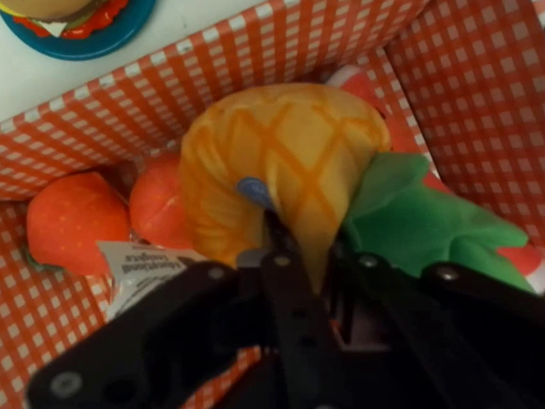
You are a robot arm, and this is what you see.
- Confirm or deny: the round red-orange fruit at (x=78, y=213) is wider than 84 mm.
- no
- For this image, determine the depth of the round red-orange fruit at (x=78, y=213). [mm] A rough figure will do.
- 227 mm
